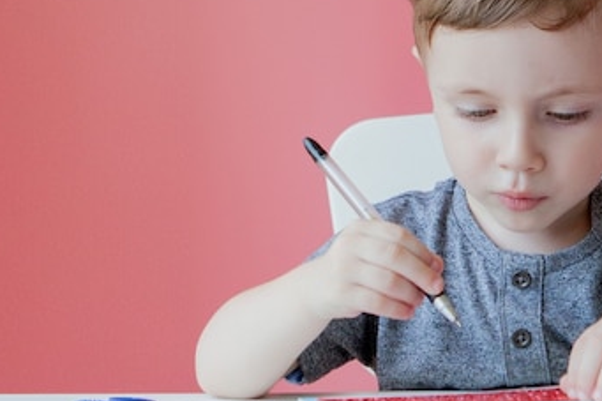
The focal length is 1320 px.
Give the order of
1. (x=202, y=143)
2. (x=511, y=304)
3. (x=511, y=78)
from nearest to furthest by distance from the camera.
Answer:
(x=511, y=78) → (x=511, y=304) → (x=202, y=143)

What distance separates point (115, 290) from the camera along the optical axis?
1976mm

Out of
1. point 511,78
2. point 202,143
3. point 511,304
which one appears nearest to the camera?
point 511,78

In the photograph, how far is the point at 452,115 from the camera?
1.01 metres

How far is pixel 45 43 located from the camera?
6.46 ft

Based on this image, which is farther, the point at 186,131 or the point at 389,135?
the point at 186,131

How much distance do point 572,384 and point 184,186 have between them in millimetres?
1234

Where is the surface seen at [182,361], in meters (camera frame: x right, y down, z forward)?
(-0.17, 0.24, 1.97)

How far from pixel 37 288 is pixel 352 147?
32.2 inches

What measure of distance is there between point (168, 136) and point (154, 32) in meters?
0.16

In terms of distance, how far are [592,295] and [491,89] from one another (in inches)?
10.2

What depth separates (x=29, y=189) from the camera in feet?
6.47

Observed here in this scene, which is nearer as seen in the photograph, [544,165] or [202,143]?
[544,165]

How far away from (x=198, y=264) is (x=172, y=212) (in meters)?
0.09

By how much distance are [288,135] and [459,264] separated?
0.79 metres

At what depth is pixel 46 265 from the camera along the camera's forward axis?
1.98 meters

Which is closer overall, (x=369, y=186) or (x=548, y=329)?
(x=548, y=329)

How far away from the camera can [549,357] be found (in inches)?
43.4

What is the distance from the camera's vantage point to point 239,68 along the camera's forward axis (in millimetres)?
1946

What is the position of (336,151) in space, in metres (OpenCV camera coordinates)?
(0.04, -0.05, 1.33)

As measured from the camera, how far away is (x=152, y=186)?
6.45 ft

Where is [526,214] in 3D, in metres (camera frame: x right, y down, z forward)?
(0.18, 0.01, 1.07)

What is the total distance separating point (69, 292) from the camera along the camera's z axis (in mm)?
1979
